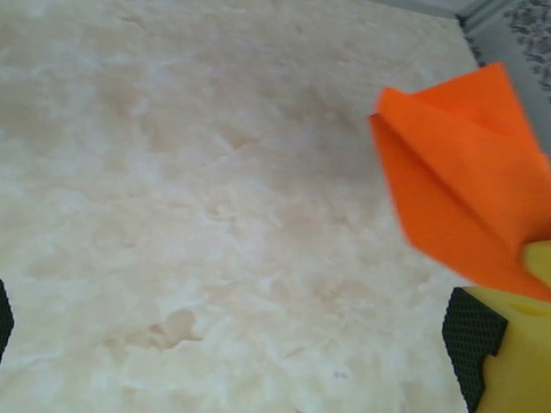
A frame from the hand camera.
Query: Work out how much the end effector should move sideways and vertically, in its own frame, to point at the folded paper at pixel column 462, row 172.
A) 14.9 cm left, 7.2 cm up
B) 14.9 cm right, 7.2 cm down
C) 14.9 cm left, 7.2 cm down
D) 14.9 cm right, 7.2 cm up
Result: B
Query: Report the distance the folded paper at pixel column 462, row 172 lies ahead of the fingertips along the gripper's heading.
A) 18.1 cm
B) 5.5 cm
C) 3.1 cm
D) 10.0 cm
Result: A
